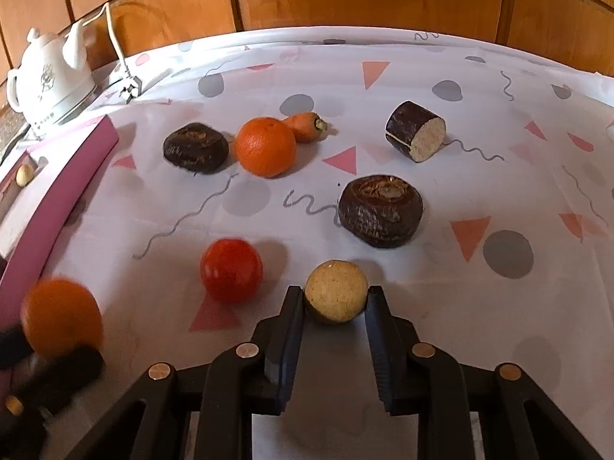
Please determine how far apart the red fruit near (230, 263) and the small yellow-tan fruit near (336, 287) are.
0.046 meters
Would you say the small yellow-tan fruit near (336, 287) is wider than 0.01 meters?
Yes
